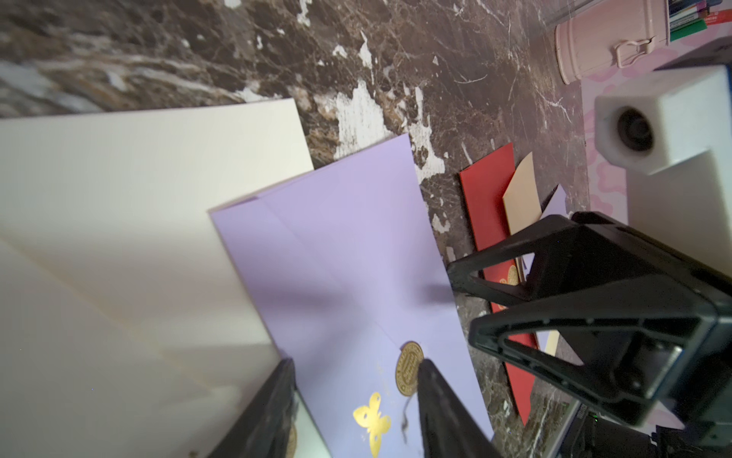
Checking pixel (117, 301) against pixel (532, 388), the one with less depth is pixel (117, 301).
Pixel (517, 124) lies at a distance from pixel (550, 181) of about 12.5 centimetres.
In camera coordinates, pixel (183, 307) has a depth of 7.8 centimetres.
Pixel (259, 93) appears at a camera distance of 9.7 centimetres.
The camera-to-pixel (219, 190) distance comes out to 8.6 centimetres.
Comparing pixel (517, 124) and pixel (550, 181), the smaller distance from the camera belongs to pixel (517, 124).
